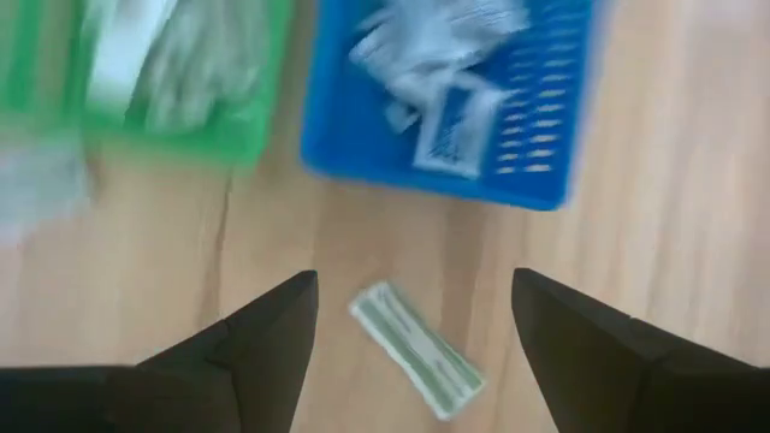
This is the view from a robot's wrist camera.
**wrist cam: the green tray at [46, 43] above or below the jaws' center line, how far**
Up by 68 mm.

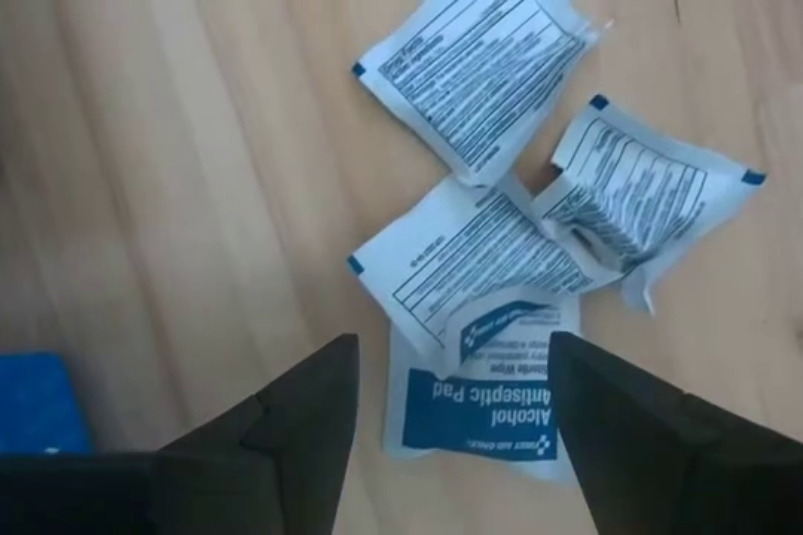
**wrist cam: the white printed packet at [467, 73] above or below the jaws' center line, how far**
Up by 59 mm.

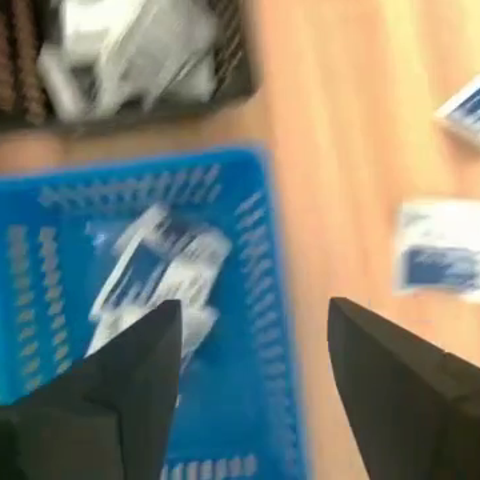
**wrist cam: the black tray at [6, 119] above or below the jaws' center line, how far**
Up by 40 mm.

